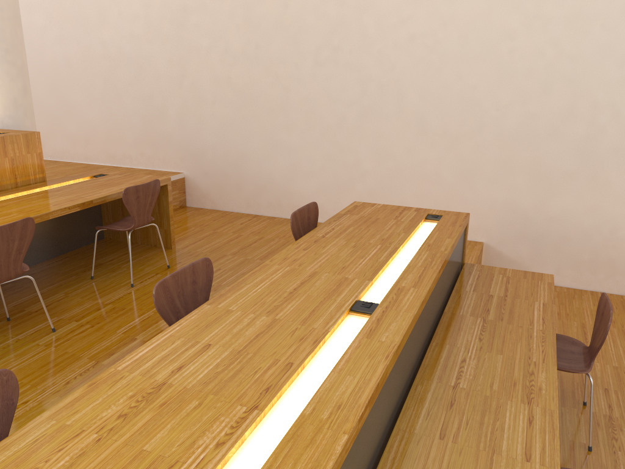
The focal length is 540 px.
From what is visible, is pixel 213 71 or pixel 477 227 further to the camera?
pixel 213 71

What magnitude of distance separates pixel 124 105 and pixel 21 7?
169 centimetres

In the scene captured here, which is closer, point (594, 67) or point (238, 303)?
point (238, 303)

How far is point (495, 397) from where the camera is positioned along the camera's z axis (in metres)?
2.02

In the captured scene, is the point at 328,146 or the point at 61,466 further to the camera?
the point at 328,146

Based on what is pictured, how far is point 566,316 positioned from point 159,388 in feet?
11.4

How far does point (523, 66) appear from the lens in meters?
4.32

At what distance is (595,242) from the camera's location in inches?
176

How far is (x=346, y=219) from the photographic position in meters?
3.22

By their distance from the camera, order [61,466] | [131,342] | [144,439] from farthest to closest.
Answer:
[131,342]
[144,439]
[61,466]

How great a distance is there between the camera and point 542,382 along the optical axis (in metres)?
2.12

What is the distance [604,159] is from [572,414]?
7.43 feet

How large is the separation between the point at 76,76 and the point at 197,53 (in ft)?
5.36

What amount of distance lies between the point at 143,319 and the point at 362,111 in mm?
2746

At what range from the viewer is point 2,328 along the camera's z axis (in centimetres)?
314

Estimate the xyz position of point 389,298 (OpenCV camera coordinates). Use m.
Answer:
(0.30, 0.25, 2.12)

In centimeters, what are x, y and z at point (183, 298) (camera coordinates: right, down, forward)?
(-52, 25, 216)

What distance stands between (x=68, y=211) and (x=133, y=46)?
288 centimetres

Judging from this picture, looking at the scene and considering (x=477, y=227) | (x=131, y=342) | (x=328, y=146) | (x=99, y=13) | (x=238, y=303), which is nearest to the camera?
(x=238, y=303)

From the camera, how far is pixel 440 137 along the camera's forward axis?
15.5ft

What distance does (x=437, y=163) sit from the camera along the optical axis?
15.7ft

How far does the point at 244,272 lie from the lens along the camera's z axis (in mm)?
4040

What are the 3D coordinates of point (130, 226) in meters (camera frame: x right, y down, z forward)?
(-1.30, -0.06, 3.87)
